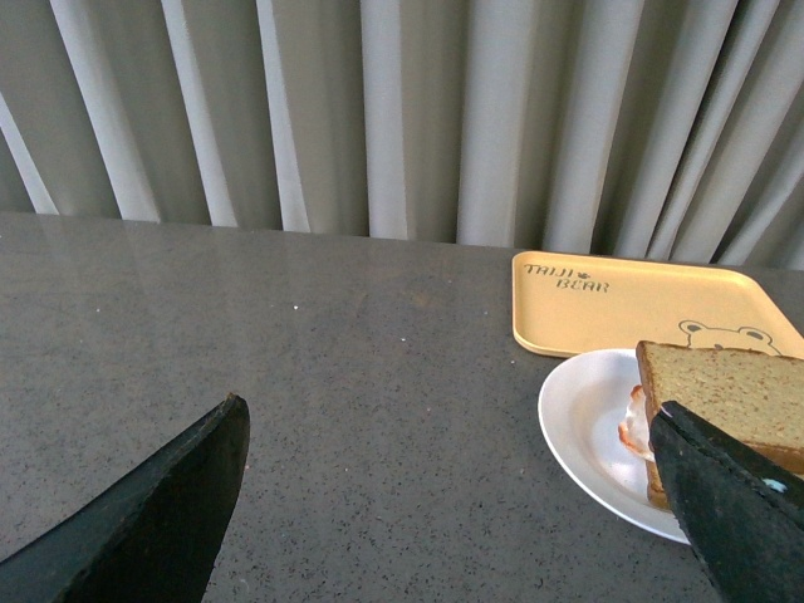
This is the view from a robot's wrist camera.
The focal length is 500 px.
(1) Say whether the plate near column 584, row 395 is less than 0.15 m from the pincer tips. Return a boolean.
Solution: False
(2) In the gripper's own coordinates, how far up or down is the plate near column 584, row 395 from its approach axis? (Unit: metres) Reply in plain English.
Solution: In the gripper's frame, the vertical correction needed to align with the plate near column 584, row 395 is 0.214 m down.
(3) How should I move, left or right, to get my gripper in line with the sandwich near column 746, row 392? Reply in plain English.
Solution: Going by the photo, right.
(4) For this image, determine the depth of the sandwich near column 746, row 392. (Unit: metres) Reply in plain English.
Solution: 0.363 m, roughly.
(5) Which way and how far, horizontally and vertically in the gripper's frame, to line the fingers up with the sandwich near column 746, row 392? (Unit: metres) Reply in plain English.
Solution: You'd move 0.244 m to the right and 0.165 m down.
